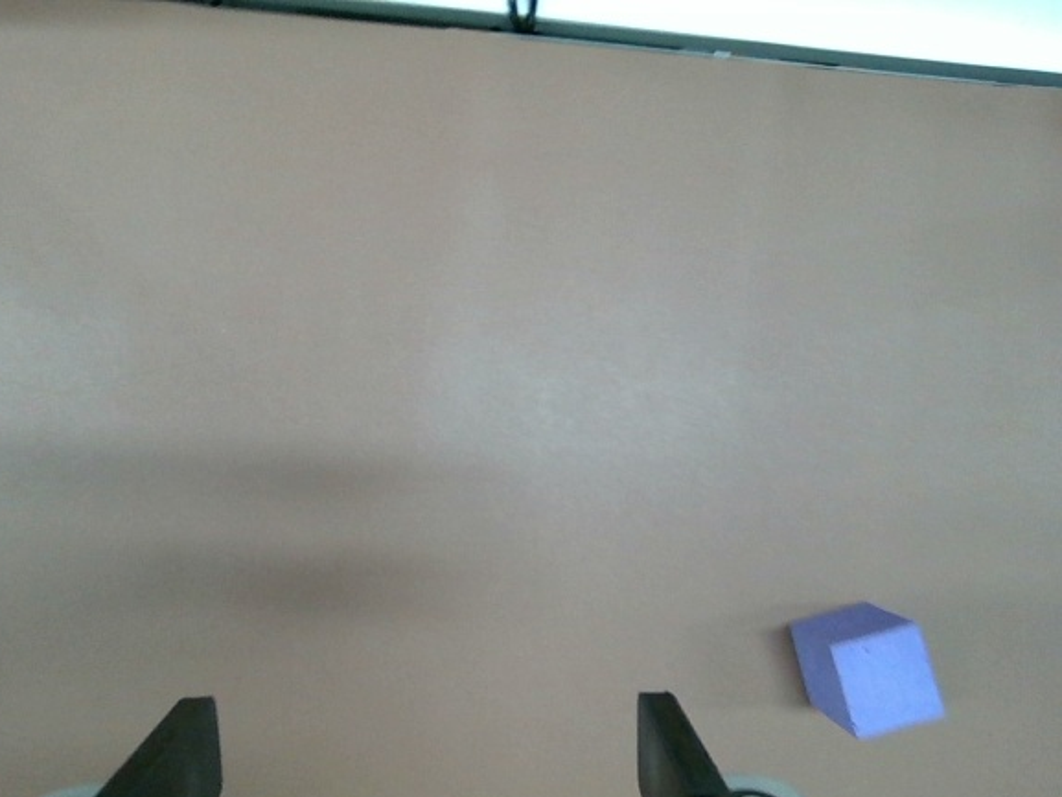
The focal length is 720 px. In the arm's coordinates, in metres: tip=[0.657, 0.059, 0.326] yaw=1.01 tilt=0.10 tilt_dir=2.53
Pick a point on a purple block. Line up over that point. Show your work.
Purple block: pixel (864, 658)
Where the gripper would land: (455, 526)
Gap right in the picture ≈ 0.253 m
Gap up in the picture ≈ -0.078 m
Picture right, in the arm's axes = (cos(yaw), sin(yaw)) = (cos(1.01), sin(1.01)) = (0.532, 0.847)
Picture up, in the arm's axes = (-sin(yaw), cos(yaw)) = (-0.847, 0.532)
Move = gap right × picture right + gap up × picture up = 0.253 × (0.532, 0.847) + (-0.078) × (-0.847, 0.532) = (0.201, 0.173) m
Target = tip + move = (0.657, 0.059) + (0.201, 0.173) = (0.858, 0.232) m
Length of the move = √(0.201² + 0.173²) = 0.265 m
Lined up to begin with (within 0.02 m)? 0.265 ≥ 0.02, so no
